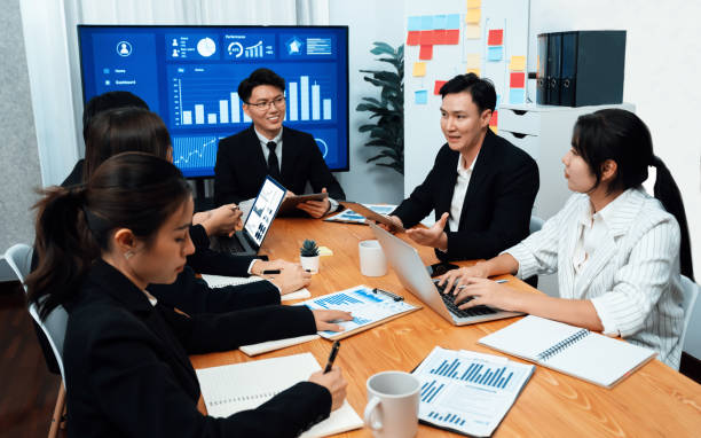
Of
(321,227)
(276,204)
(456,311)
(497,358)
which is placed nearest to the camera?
(497,358)

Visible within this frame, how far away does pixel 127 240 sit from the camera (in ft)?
3.30

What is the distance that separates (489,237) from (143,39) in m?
2.54

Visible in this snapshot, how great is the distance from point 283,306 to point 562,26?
2.88 meters

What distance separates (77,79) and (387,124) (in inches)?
79.3

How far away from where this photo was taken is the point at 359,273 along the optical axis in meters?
1.93

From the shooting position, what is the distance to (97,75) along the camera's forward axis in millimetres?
3658

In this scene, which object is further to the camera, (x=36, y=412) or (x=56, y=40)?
(x=56, y=40)

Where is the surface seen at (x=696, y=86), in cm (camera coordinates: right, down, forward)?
(151, -58, 275)

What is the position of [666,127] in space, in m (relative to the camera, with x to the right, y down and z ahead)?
(1.48, -0.43, 2.96)

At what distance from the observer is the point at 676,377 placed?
1256mm

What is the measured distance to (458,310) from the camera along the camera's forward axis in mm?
1570

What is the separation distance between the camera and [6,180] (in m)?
3.98

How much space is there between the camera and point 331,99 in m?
4.06

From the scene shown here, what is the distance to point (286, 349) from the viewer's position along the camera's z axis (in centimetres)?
140

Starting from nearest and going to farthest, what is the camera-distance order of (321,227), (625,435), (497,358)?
(625,435)
(497,358)
(321,227)

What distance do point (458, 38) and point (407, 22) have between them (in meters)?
0.34

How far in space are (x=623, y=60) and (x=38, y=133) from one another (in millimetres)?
3354

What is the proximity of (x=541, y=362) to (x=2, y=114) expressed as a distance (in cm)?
373

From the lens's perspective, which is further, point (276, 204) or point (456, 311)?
point (276, 204)

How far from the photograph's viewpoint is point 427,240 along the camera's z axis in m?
2.05

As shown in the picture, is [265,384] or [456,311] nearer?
[265,384]

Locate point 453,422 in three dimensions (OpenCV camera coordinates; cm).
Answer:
(18, 35, 108)
